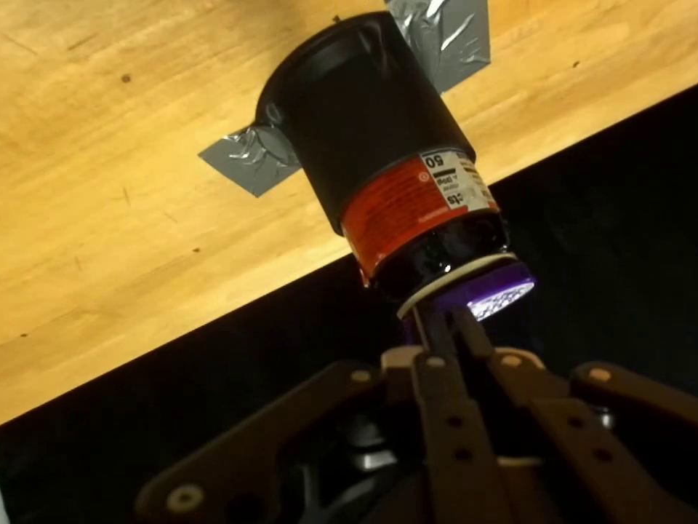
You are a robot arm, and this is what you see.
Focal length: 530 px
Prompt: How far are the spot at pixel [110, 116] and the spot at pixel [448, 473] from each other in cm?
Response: They're about 21.6 centimeters apart.

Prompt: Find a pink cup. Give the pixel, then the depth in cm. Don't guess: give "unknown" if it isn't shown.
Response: unknown

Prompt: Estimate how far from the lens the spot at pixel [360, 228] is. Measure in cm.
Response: Maybe 24.6 centimeters.

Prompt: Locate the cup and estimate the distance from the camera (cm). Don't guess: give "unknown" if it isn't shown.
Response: [392, 162], 23.9 centimeters

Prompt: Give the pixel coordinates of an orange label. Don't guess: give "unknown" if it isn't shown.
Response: [390, 212]

